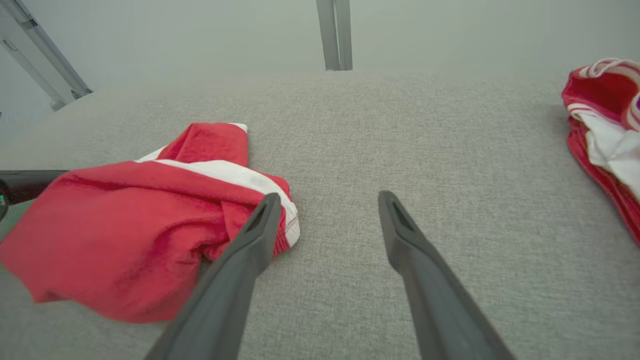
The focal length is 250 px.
At which pixel can you see a grey upright post, and how far away, in cm?
(x=331, y=35), 61.2cm
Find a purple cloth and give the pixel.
No purple cloth visible.
